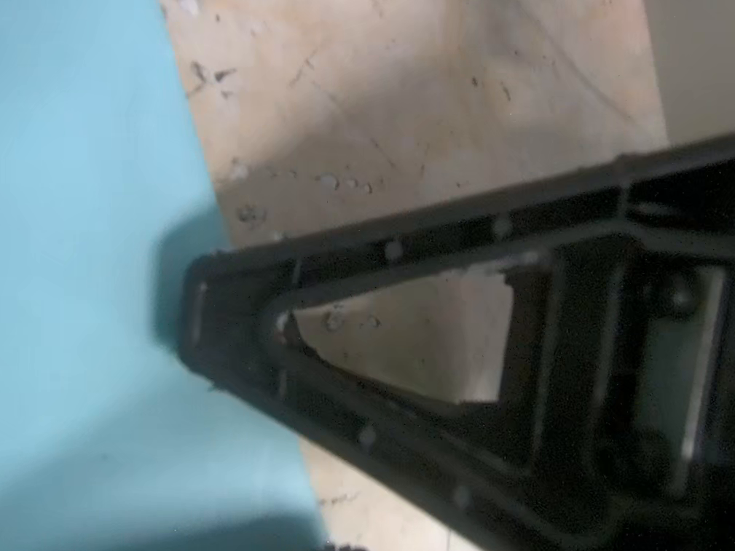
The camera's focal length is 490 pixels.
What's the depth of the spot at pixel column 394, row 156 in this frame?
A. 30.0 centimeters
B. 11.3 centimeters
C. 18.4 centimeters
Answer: B
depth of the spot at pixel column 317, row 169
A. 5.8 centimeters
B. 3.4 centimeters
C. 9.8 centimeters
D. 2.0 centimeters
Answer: C
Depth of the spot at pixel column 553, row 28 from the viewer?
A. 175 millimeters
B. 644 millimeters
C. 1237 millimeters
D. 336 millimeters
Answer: A
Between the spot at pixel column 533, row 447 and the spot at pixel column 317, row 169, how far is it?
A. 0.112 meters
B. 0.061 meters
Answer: B
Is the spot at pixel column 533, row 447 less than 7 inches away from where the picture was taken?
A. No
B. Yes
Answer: B
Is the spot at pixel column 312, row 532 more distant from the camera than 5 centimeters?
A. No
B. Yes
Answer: B
